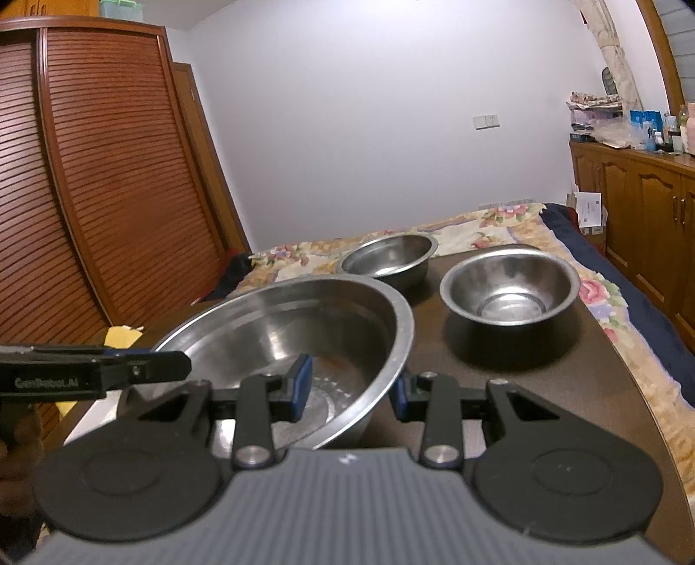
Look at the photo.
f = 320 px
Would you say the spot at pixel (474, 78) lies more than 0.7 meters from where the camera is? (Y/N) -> Y
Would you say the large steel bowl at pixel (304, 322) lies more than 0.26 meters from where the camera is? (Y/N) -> N
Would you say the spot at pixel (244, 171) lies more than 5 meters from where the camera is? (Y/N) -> N
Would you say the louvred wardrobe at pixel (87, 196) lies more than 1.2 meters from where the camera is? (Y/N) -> N
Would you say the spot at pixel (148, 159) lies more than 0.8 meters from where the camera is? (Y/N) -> Y
